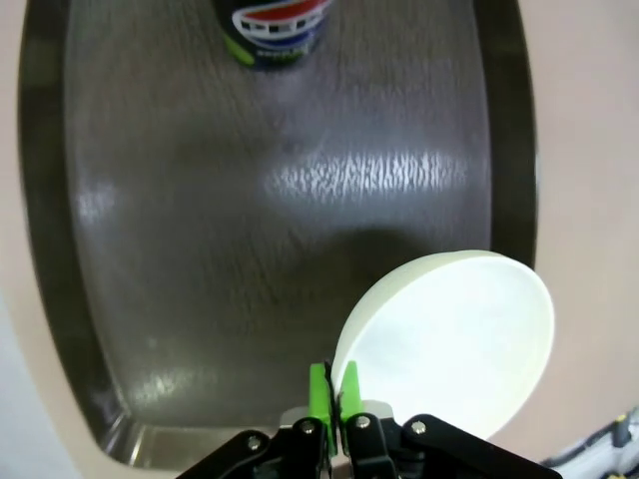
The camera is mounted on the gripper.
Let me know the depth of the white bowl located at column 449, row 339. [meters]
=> 0.156 m
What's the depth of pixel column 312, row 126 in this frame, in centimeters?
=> 17.9 cm
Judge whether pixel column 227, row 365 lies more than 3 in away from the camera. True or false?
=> True
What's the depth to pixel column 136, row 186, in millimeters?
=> 167 mm
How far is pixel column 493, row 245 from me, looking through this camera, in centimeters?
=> 22.1 cm
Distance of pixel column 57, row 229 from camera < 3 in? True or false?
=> False
